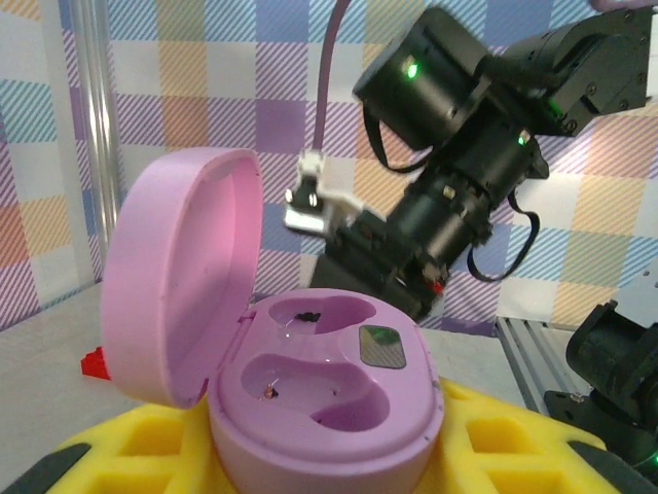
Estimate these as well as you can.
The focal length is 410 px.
**Question:** Which would the camera see as farther away: the spot at (182,278) or the spot at (445,267)?
a: the spot at (445,267) b: the spot at (182,278)
**Answer:** a: the spot at (445,267)

**Question:** Which is the far one, the spot at (231,465) or the spot at (642,135)?
a: the spot at (642,135) b: the spot at (231,465)
**Answer:** a: the spot at (642,135)

**Question:** How much more depth does the spot at (578,83) have than the open charging case at (321,396)?
a: 15.6 centimetres b: 31.5 centimetres
**Answer:** a: 15.6 centimetres

**Question:** Depth of the spot at (84,449) from the viewer?
a: 3.8 centimetres b: 5.9 centimetres c: 1.6 centimetres d: 2.4 centimetres
**Answer:** b: 5.9 centimetres

**Question:** How far away does the spot at (307,355) sit from the point where this was shot?
a: 7.4 centimetres b: 16.1 centimetres
**Answer:** a: 7.4 centimetres

**Question:** Determine the distance from the open charging case at (321,396) to the spot at (307,355). Use cm.
**Answer:** 0.8 centimetres

**Question:** How far are the spot at (231,465) and the spot at (445,267) from each other?
a: 12.6 centimetres b: 7.7 centimetres c: 20.8 centimetres
**Answer:** c: 20.8 centimetres

